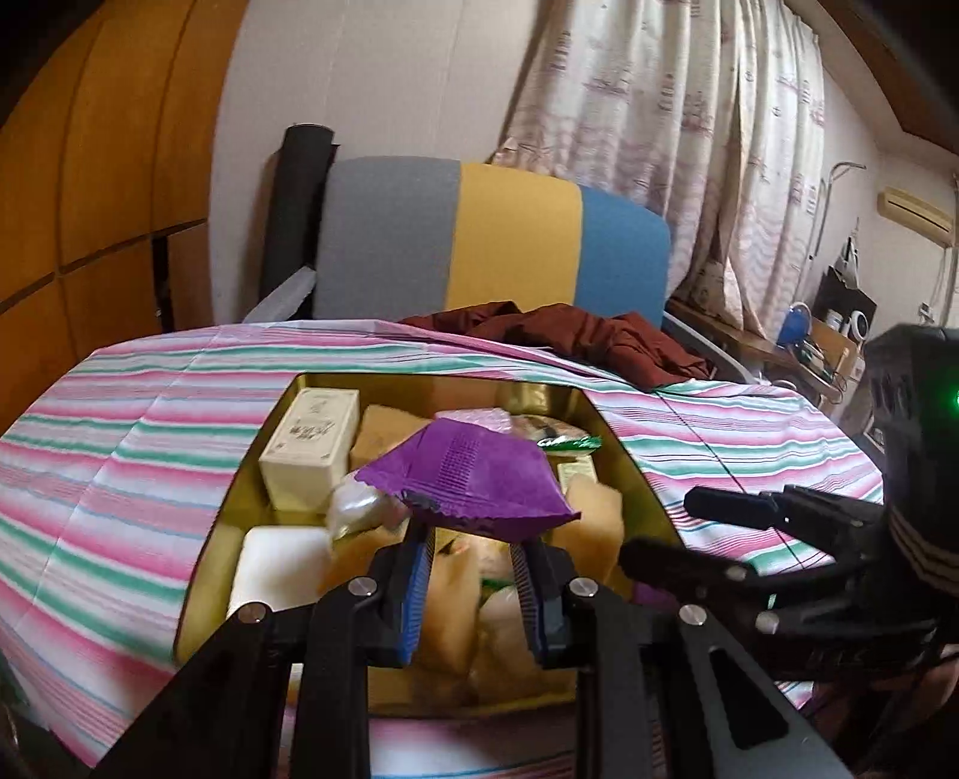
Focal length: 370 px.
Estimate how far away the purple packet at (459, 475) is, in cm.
9.7
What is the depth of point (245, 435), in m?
0.302
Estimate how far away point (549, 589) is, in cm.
7.8
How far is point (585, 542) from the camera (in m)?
0.181
